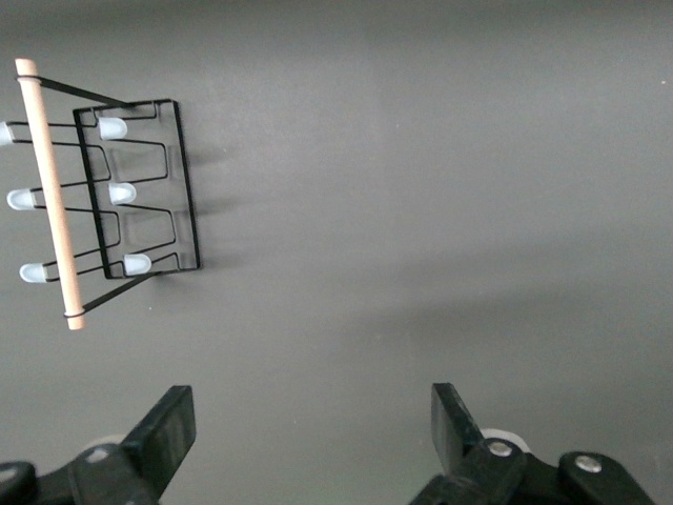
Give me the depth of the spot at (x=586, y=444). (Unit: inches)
24.5 inches

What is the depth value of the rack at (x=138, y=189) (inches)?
21.6 inches

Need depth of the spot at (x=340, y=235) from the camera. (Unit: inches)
22.1 inches

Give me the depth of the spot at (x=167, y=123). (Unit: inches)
21.0 inches

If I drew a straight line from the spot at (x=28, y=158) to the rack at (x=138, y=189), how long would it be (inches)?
5.9 inches

